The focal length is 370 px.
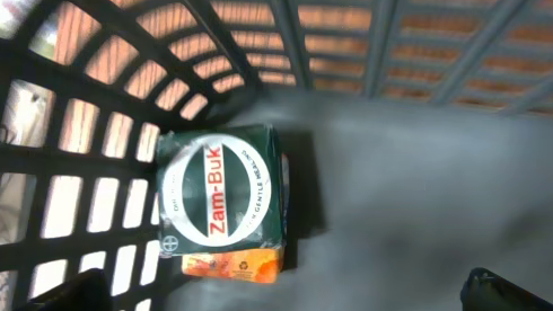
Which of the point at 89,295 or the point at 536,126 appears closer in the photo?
the point at 89,295

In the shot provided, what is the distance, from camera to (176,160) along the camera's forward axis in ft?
0.631

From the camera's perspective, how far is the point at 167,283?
22.7 centimetres

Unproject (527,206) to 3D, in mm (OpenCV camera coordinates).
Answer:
(139, 28, 198)

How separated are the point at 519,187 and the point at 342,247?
4.11 inches

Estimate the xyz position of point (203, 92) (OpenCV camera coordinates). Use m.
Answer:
(-0.046, -0.039, 0.231)

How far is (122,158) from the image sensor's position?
180 millimetres

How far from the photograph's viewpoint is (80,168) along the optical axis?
0.154 m

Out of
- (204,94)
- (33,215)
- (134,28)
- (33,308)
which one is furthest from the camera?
(204,94)

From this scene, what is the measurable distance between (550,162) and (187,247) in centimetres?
20.1

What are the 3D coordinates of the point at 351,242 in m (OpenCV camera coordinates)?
(0.044, 0.052, 0.216)

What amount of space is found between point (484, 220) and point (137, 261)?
195 millimetres

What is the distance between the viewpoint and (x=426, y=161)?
0.212 m

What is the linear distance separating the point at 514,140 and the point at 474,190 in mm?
36

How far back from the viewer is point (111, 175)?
6.82 inches

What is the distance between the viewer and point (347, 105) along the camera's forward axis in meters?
0.223

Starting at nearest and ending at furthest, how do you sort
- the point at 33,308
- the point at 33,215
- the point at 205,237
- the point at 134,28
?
the point at 33,308, the point at 33,215, the point at 134,28, the point at 205,237

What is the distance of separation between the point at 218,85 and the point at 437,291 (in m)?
0.180

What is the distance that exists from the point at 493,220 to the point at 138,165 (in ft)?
0.645

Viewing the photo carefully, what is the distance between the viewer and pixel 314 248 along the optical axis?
219mm

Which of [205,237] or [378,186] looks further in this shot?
[378,186]

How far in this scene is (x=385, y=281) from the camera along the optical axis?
0.210 m
